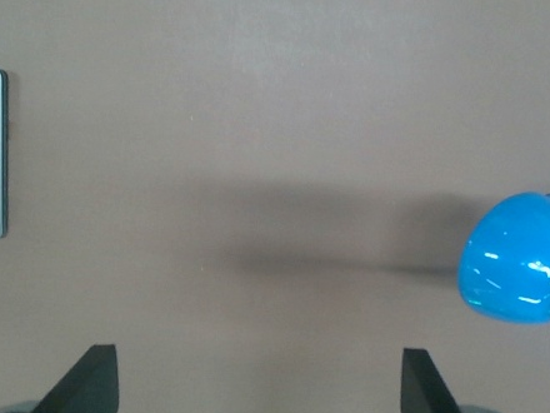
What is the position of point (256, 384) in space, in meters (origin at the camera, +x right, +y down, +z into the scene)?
(-0.024, 0.238, 0.662)

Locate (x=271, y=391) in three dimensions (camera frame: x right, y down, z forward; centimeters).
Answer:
(-0.3, 24.7, 66.3)

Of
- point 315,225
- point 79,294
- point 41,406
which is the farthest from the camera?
point 79,294

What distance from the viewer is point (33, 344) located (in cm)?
66.7

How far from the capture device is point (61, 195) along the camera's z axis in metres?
0.62

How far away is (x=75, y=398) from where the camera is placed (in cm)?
12.4

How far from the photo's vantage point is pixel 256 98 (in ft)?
1.89

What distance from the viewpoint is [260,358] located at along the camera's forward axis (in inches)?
25.70

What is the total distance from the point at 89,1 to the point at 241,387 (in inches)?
20.58

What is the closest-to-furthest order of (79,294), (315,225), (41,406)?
(41,406) → (315,225) → (79,294)

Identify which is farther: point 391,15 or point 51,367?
point 51,367

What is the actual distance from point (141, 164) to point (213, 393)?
12.65 inches

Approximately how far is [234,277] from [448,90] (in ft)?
1.15

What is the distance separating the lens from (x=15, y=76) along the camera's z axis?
58.8cm

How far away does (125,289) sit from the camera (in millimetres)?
641

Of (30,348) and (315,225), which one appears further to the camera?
(30,348)

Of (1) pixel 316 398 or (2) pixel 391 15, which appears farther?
(1) pixel 316 398

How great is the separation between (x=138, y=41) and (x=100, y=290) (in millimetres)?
319

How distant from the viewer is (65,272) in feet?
2.10

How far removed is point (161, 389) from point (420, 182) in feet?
1.44

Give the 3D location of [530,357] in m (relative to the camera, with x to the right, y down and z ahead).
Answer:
(0.337, 0.199, 0.629)

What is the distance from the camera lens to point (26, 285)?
0.65 m

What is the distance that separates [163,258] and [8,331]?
0.777 feet
